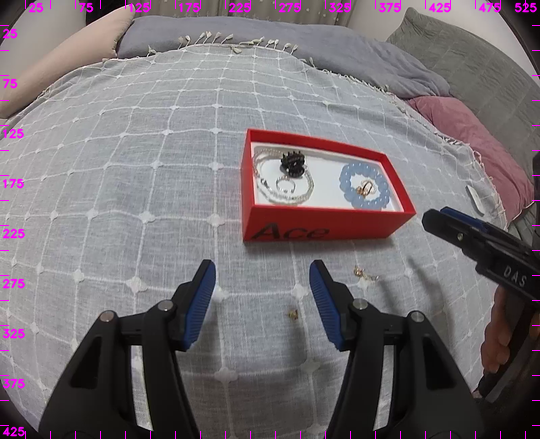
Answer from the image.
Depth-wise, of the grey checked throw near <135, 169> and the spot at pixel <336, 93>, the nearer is the grey checked throw near <135, 169>.
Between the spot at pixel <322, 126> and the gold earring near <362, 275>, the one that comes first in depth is the gold earring near <362, 275>.
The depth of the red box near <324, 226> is eighteen centimetres.
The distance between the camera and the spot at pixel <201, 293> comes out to nine centimetres.
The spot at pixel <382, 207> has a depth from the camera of twenty centimetres.
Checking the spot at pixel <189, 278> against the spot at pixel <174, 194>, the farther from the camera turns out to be the spot at pixel <174, 194>.
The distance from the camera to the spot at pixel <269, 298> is seventeen centimetres.
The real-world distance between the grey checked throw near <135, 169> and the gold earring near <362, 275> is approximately twenty-eight centimetres.
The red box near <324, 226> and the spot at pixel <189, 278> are twelve centimetres apart.
